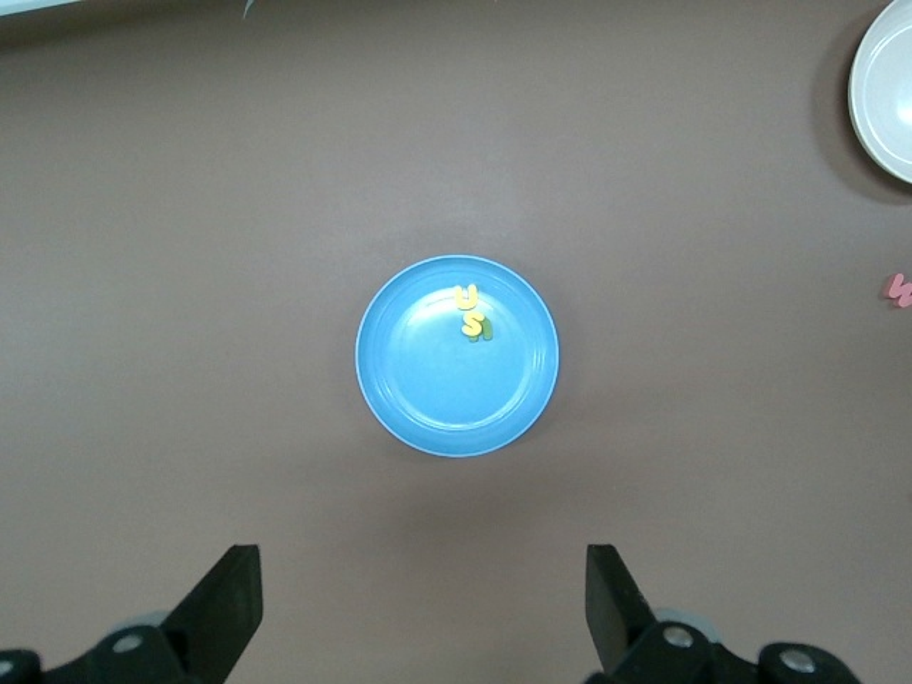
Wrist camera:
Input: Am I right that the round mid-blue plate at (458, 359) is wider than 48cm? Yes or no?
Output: no
